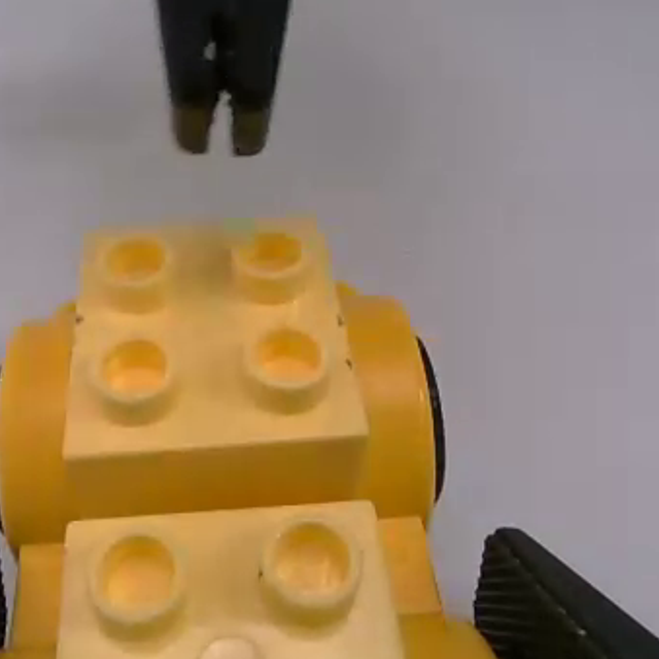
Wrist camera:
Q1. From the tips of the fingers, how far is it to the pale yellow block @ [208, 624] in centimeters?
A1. 2.7

